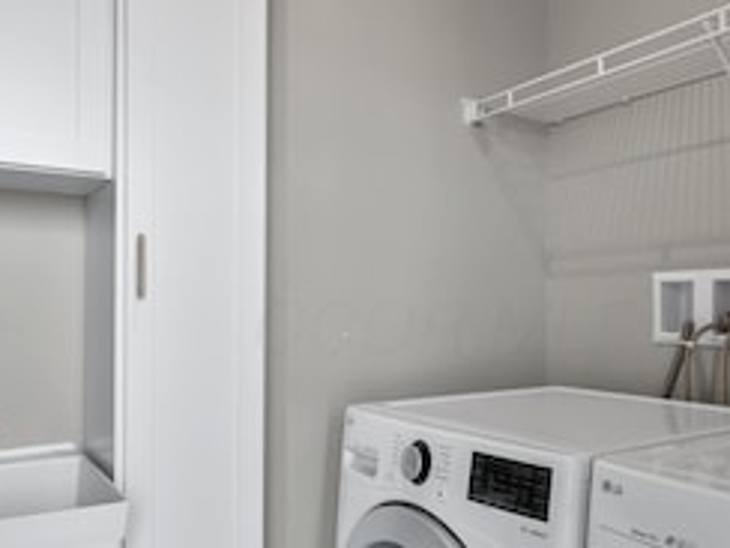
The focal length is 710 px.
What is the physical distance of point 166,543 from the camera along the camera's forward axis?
1655 mm

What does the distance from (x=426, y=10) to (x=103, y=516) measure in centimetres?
146

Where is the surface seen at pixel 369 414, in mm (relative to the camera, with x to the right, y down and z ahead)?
(19, 288, 1422)

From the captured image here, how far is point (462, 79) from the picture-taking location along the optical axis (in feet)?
6.60

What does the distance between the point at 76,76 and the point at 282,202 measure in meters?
0.50

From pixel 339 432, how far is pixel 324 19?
101 cm

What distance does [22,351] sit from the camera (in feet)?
6.12

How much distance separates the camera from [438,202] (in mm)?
1944

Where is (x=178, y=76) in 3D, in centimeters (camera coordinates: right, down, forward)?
(-41, -44, 174)

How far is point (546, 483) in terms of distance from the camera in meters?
0.98

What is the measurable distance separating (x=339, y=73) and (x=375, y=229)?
0.39 meters

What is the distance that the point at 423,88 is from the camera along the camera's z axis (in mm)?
1941

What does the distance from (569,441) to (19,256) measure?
144 cm

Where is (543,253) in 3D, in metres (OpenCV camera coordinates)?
(0.56, -0.06, 2.14)

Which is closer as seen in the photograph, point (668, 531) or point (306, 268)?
point (668, 531)

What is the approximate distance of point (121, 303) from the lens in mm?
1641

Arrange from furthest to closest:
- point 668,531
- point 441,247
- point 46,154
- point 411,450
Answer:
1. point 441,247
2. point 46,154
3. point 411,450
4. point 668,531

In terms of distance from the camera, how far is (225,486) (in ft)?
5.67

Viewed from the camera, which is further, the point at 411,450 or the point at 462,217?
the point at 462,217

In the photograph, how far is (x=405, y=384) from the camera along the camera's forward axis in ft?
6.06

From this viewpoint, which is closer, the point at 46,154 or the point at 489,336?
the point at 46,154

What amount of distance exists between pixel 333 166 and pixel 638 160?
805mm

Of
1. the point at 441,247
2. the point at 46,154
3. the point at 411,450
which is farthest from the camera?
the point at 441,247
